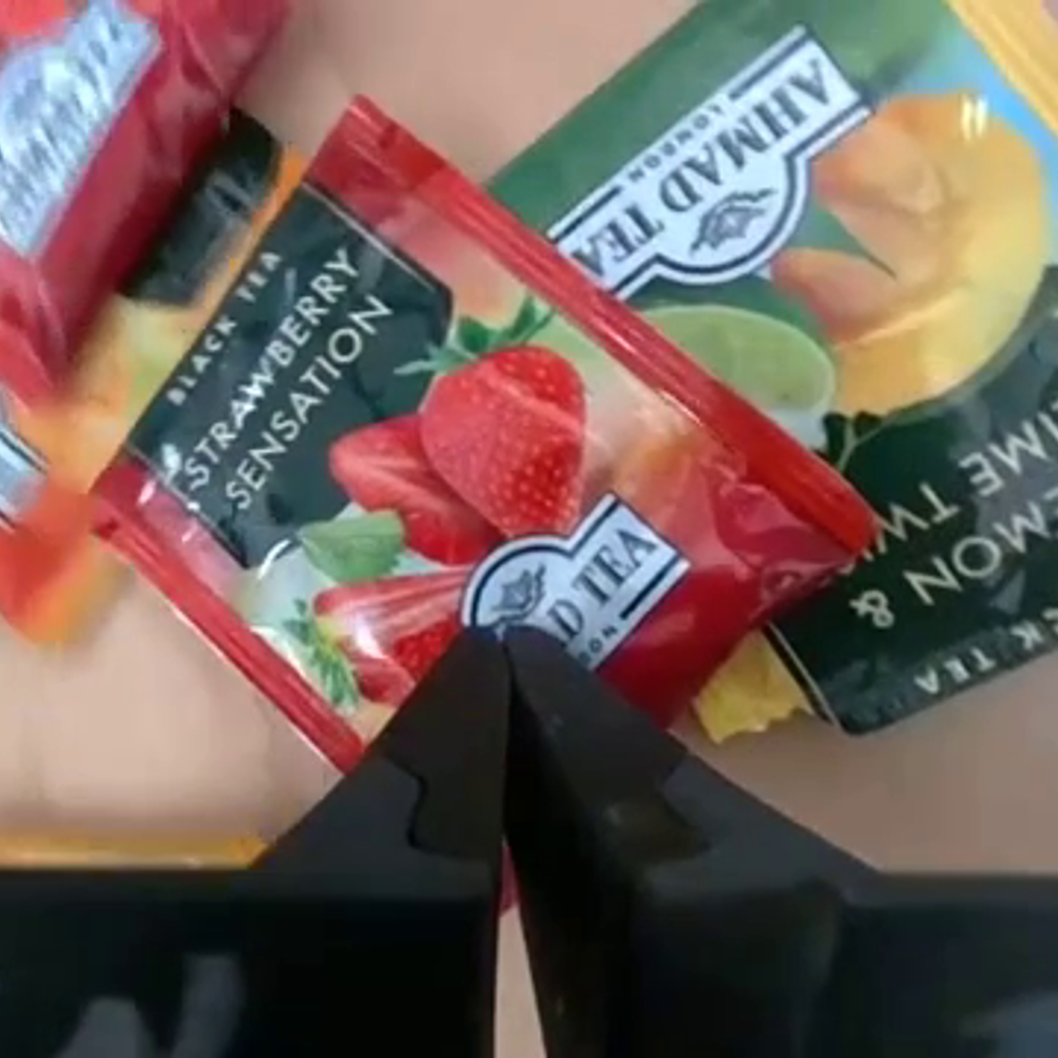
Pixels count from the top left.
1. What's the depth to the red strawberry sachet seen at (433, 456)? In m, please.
0.106
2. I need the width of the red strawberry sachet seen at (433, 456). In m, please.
0.070
